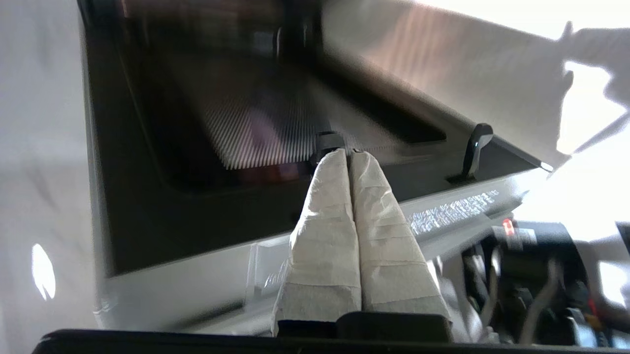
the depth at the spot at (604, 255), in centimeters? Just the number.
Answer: 70.7
